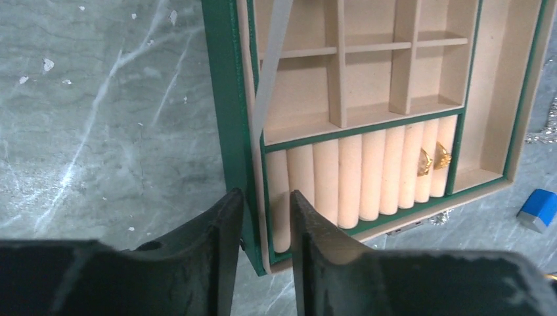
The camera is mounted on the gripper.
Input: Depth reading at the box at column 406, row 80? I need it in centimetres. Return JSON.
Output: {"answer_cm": 17.4}
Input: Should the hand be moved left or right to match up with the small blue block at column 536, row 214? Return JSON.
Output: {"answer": "right"}
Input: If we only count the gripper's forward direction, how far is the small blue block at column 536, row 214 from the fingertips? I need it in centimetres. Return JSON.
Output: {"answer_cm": 10.0}
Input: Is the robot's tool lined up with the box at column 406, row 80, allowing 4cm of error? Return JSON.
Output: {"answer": false}
